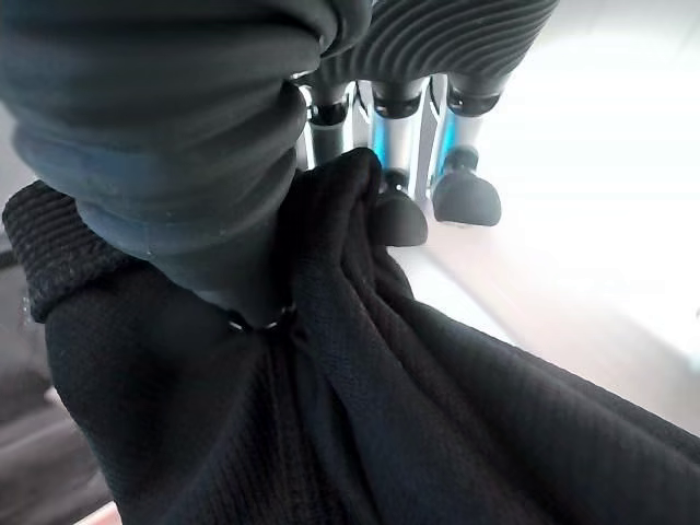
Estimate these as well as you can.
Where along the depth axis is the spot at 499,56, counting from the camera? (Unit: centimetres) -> It's roughly 8.5 cm from the lens.
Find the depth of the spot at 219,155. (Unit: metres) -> Roughly 0.054 m.
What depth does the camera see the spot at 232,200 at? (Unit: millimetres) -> Close to 60 mm.
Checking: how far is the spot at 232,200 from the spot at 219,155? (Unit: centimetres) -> ~0.9 cm
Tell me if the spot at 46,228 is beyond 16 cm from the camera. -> no
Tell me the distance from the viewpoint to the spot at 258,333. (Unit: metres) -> Its depth is about 0.083 m.
